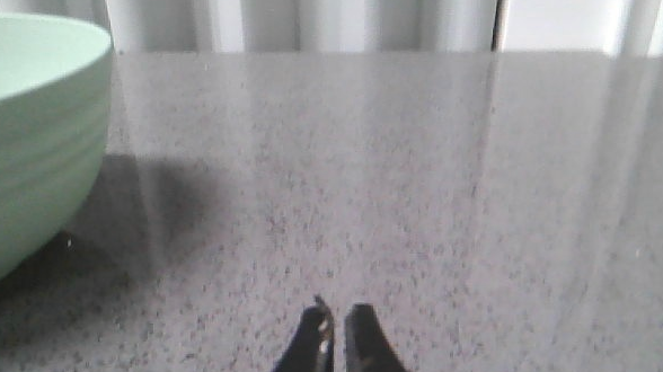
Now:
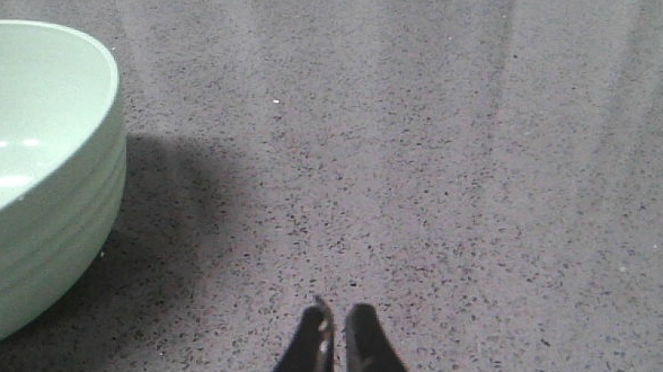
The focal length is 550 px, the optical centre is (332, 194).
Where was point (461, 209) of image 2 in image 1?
[442, 218]
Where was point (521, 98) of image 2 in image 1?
[500, 139]
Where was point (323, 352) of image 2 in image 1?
on the gripper
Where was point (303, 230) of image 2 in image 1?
[281, 230]
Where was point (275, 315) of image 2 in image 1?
[246, 297]
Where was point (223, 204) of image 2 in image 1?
[202, 208]
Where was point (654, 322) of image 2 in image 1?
[641, 314]
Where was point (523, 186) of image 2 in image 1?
[503, 203]
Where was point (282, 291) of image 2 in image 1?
[255, 278]
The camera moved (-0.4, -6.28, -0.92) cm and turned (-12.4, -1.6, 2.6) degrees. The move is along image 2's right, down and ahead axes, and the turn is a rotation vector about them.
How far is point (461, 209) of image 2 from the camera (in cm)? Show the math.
Match in image 1: (442, 218)
Lens distortion: small
Corrected for the turn = (442, 218) rotated by (12.4, 1.6, -2.6) degrees = (458, 92)
Parallax in y = 92 − 209 = -117 px
Pixels from centre = 92 − 194 = -102 px
Depth = (focal length × move down − pixels from centre × move ahead) / parallax = (550 × (-6.28) − (-102) × (-0.92)) / (-117) = (-3454 − 93.84) / (-117) = -3547.84 / (-117) = 30.3 cm
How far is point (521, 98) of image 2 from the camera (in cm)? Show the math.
Match in image 1: (500, 139)
Lens distortion: small
Corrected for the turn = (500, 139) rotated by (12.4, 1.6, -2.6) degrees = (520, 4)
Parallax in y = 4 − 98 = -94 px
Pixels from centre = 4 − 194 = -190 px
Depth = (focal length × move down − pixels from centre × move ahead) / parallax = (550 × (-6.28) − (-190) × (-0.92)) / (-94) = (-3454 − 174.8) / (-94) = -3628.8 / (-94) = 38.6 cm
